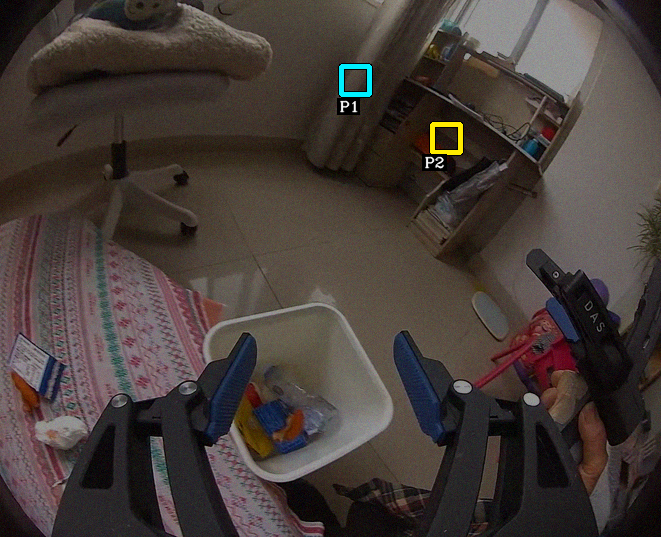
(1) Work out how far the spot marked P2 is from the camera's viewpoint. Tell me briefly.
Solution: 1276 mm.
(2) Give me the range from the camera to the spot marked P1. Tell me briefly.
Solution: About 951 mm from the camera.
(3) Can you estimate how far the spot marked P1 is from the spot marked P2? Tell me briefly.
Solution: approx 687 mm
